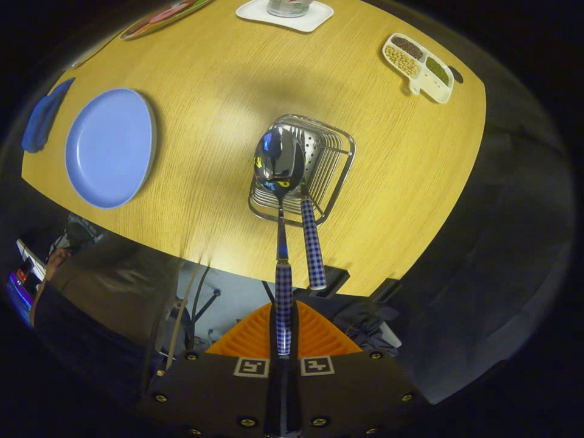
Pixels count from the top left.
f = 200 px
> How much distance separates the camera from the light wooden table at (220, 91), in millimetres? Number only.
194
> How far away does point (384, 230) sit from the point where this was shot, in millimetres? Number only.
335
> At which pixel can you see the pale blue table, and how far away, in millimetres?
Not in frame
